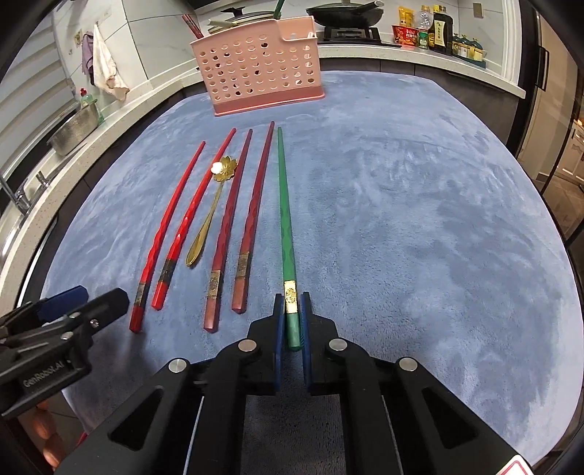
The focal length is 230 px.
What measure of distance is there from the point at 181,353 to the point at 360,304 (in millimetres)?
112

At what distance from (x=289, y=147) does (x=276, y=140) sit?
25 mm

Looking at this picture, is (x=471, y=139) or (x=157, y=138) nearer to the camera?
(x=471, y=139)

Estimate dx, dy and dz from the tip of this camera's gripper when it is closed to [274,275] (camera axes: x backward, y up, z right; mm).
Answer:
(-10, 18, -13)

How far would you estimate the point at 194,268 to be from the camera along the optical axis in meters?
0.152

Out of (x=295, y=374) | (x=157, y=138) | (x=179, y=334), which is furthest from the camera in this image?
(x=157, y=138)

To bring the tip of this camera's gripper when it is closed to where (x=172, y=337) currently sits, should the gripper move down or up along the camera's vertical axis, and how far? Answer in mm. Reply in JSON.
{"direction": "down", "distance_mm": 23}

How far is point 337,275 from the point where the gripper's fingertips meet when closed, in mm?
31

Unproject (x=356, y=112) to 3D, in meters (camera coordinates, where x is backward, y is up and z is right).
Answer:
(-0.254, 0.175, 0.082)

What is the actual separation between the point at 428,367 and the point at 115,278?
24.9cm

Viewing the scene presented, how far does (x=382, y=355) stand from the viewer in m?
0.101

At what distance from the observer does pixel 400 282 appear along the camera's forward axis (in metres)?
0.122

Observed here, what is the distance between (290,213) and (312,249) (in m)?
0.036

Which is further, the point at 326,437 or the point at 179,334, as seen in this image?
the point at 179,334

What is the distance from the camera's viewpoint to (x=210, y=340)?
0.394 ft

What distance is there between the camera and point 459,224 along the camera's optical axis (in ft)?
0.446

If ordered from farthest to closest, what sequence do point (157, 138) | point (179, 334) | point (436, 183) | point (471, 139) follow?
1. point (157, 138)
2. point (471, 139)
3. point (436, 183)
4. point (179, 334)

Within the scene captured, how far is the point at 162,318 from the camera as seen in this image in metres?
0.133

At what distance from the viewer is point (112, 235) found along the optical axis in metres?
0.196

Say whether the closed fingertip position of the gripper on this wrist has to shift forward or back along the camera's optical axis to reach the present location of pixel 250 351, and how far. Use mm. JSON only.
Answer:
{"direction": "back", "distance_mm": 58}

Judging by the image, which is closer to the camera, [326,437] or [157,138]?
[326,437]

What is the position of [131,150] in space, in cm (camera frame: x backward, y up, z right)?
(-34.3, 19.4, -33.1)

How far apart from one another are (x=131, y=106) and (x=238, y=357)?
804 mm

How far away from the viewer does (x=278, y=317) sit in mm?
97

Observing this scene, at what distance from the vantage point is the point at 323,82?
352 mm

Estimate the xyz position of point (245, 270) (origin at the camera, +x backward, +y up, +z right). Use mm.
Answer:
(-140, -16, -30)

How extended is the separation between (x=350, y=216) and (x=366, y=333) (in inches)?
3.21
